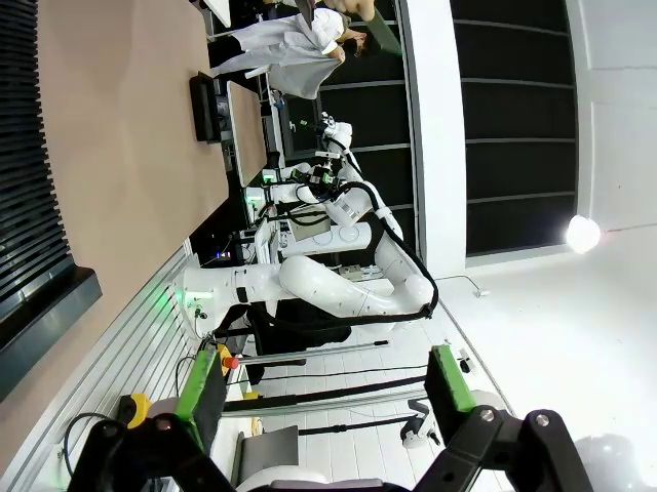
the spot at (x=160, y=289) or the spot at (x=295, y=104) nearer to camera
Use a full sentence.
Between the spot at (x=160, y=289) and the spot at (x=295, y=104), the lens is nearest to the spot at (x=160, y=289).
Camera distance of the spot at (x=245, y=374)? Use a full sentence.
The spot at (x=245, y=374) lies at roughly 1.36 metres from the camera.
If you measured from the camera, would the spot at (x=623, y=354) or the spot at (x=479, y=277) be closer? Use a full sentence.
Of the spot at (x=623, y=354) and the spot at (x=479, y=277), the lower depth value goes to the spot at (x=623, y=354).
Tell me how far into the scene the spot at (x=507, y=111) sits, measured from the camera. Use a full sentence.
The spot at (x=507, y=111) appears at a camera distance of 4.70 metres.
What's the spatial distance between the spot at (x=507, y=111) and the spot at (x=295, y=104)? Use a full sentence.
The distance of the spot at (x=507, y=111) from the spot at (x=295, y=104) is about 3.04 metres.
